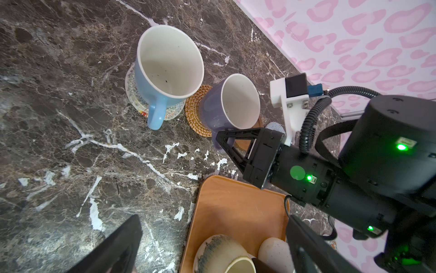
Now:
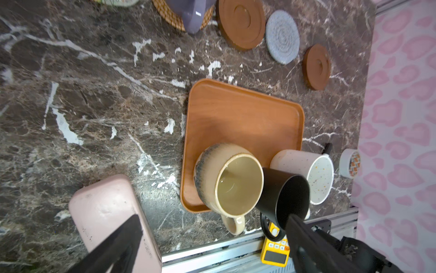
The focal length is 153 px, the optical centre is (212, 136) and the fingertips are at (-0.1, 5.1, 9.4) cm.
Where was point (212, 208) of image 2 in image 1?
out of view
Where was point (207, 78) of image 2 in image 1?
[216, 173]
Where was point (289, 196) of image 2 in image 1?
out of view
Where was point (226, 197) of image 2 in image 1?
out of view
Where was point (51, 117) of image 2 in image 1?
[87, 206]
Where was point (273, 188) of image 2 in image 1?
out of view
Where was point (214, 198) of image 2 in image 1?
out of view
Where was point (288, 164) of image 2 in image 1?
[275, 257]
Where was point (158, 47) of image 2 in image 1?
[183, 148]
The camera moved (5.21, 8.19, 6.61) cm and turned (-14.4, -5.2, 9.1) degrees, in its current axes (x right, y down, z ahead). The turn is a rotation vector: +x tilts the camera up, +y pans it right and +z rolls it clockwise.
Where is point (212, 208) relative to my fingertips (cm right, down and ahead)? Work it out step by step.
Same point in image 1: out of view, so can't triangulate
Estimated depth ~ 21.1 cm
Right of the camera ~ 0.1 cm
Down from the camera ~ 9.3 cm
Offset = (right, down, depth) - fingertips = (0.1, 9.3, 21.1) - (-0.1, 5.1, 9.4) = (0.2, 4.2, 11.7) cm
Would closing now pinch that exact spot? no
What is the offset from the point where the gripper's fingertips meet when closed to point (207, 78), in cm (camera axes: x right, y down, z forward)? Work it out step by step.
Same point in image 1: (216, 173)
Lens distortion: small, but non-square pixels can throw off triangulation
Estimated depth ~ 26.1 cm
Right of the camera ~ -0.9 cm
Down from the camera ~ -9.2 cm
Offset = (right, down, depth) - fingertips = (-0.9, -9.2, 26.1) - (-0.1, 5.1, 9.4) = (-0.8, -14.3, 16.7) cm
Would closing now pinch that exact spot? no
